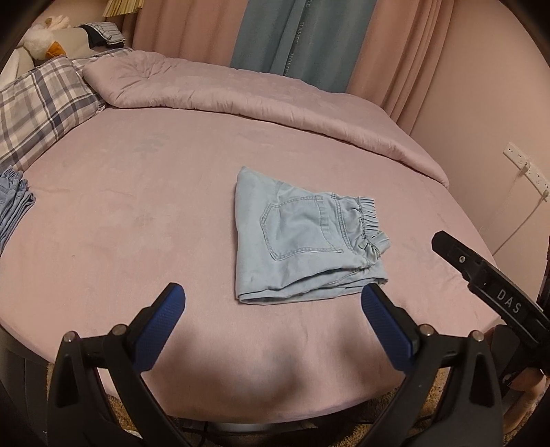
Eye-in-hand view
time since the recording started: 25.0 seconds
Q1. What's the distance to the surface at column 265, row 398 from the camera position (mm)? Reply in plain English.
A1. Close to 144 mm.

Q2. How far would I have to move to get from the pants located at column 303, row 237 to the pink bed located at column 138, row 206 in a straight line (mm)? Reply in plain English.
A2. It comes to 239 mm.

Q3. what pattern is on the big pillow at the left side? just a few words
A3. plaid with dark lines

Q4. Is it the pants located at column 303, row 237 or the surface at column 351, row 67 that's closer to the camera? Reply in plain English.
A4. That would be the pants located at column 303, row 237.

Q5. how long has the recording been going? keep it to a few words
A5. 25.0 seconds

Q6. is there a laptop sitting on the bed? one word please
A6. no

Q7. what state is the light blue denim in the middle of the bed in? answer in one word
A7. folded

